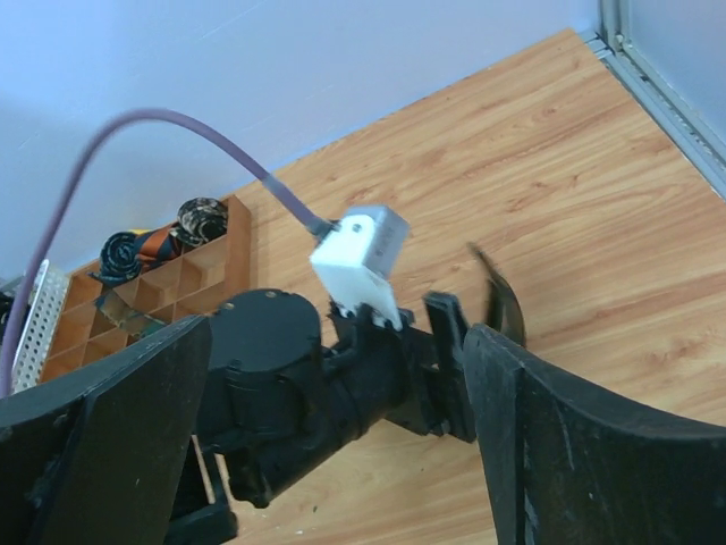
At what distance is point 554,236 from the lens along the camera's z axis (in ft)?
1.719

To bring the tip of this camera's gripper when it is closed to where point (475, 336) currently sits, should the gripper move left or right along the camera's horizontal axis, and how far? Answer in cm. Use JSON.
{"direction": "right", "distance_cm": 3.9}

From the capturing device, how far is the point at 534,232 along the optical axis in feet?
1.764

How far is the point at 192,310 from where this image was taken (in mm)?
687

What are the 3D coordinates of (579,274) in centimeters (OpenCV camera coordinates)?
(21.5, 0.2, 48.9)

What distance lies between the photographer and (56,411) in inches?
2.99

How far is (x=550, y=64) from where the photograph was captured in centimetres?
67.4

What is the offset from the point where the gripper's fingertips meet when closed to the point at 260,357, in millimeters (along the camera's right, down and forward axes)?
(-38, 21, 72)

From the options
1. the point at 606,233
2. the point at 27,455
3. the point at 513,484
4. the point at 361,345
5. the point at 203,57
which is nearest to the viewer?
the point at 27,455

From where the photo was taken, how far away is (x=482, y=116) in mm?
675

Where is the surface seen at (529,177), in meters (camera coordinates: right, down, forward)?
(0.197, -0.113, 0.582)

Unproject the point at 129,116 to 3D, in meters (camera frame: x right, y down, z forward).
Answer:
(-0.344, -0.230, 0.705)

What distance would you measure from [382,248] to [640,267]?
30.4 centimetres

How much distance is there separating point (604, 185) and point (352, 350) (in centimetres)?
37.7

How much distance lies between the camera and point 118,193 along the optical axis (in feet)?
2.763

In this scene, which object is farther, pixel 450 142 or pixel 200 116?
pixel 200 116

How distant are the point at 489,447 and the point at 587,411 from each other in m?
0.046

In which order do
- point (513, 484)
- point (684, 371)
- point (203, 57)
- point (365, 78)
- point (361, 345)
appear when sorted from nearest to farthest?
point (513, 484), point (361, 345), point (684, 371), point (203, 57), point (365, 78)

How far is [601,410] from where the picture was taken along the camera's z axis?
79mm

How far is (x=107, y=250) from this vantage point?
2.454ft

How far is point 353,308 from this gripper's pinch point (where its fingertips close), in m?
0.174

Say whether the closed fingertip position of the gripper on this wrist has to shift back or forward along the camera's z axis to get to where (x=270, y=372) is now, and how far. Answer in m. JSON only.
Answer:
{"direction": "forward", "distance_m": 0.069}

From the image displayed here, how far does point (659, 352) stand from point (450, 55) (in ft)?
1.650

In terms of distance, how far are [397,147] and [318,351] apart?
538 millimetres

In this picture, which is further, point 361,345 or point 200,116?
point 200,116

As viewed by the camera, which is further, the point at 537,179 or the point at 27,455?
the point at 537,179

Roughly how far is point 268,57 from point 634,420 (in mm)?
717
